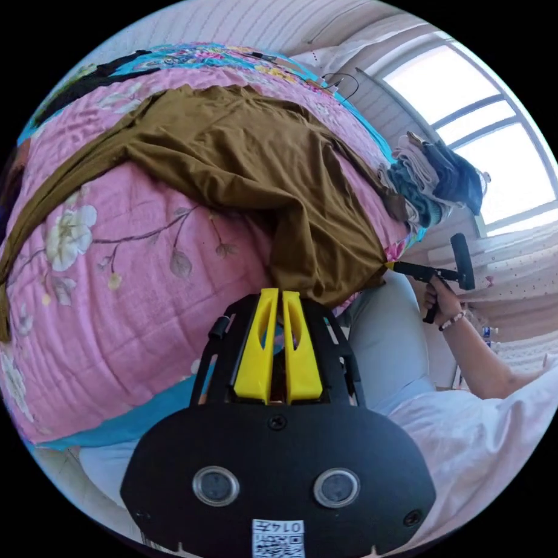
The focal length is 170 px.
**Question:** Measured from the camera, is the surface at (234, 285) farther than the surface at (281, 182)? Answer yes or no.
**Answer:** No

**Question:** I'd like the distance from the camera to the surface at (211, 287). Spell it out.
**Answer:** Twenty centimetres

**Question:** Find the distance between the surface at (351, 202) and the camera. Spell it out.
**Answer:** Thirty-six centimetres

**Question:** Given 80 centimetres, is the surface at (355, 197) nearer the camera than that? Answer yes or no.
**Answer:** Yes

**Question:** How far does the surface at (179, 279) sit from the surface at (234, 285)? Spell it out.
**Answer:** Seven centimetres

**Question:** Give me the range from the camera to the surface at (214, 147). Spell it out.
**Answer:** Twenty-four centimetres

